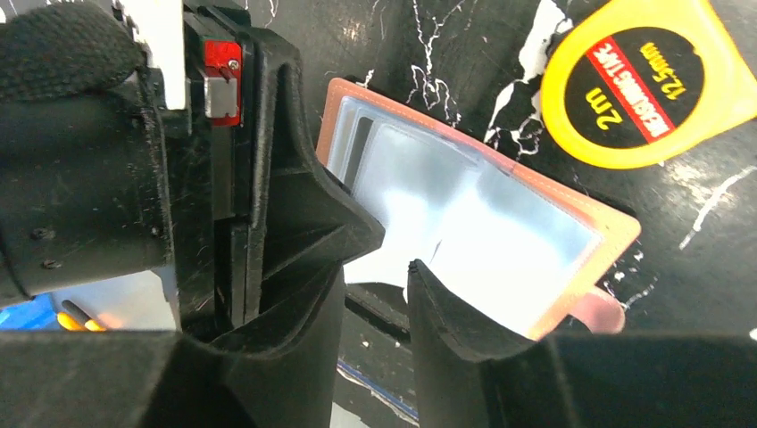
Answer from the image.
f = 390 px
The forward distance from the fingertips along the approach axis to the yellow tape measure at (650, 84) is 3.2 cm.
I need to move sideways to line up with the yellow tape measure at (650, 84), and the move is 9.1 cm right.
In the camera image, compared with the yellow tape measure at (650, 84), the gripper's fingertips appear lower.
